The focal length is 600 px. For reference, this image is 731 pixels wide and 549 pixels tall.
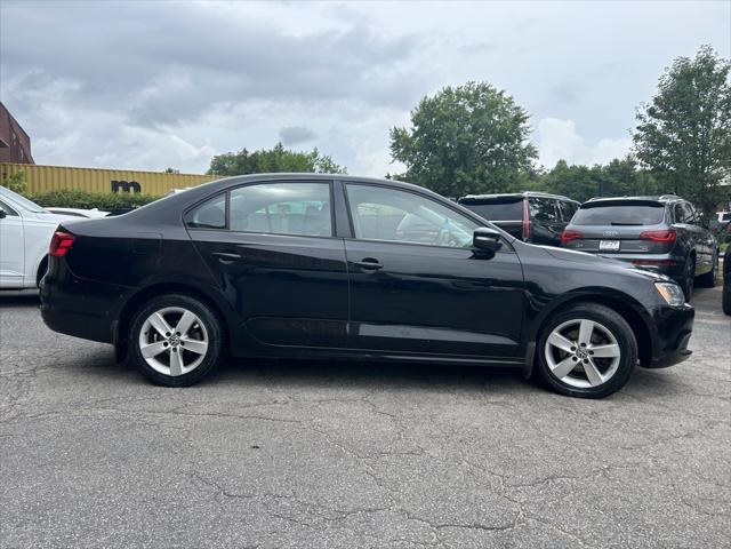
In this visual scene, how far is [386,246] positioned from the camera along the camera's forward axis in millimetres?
4402

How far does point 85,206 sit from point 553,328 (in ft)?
71.5

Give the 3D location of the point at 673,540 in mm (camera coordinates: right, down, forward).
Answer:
(1289, 1112, 2502)

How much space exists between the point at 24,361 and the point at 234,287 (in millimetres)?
2129

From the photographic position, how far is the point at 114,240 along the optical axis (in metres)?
4.38

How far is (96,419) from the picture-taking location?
3682mm

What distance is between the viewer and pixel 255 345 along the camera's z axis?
4.41 meters

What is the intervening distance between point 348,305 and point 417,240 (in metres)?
0.71

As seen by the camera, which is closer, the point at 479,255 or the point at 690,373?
the point at 479,255

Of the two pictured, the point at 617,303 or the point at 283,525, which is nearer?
the point at 283,525

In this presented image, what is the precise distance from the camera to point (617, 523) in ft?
8.61

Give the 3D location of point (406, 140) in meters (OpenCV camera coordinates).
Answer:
(3.49, -11.56, 51.47)

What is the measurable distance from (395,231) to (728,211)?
1689 centimetres

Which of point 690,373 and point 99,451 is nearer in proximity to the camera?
point 99,451

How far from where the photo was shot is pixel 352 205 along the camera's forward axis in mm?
4535

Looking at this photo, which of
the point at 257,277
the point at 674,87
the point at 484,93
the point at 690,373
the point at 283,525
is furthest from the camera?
the point at 484,93

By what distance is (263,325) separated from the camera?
438cm

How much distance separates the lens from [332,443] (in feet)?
11.2

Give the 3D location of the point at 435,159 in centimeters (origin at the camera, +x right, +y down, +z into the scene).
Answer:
(595, -973, 5066)

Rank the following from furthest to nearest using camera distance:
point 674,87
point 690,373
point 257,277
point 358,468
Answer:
point 674,87
point 690,373
point 257,277
point 358,468

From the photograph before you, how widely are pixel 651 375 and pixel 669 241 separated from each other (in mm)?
3924

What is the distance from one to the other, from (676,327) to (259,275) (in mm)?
3133

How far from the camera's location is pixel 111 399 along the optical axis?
406 centimetres
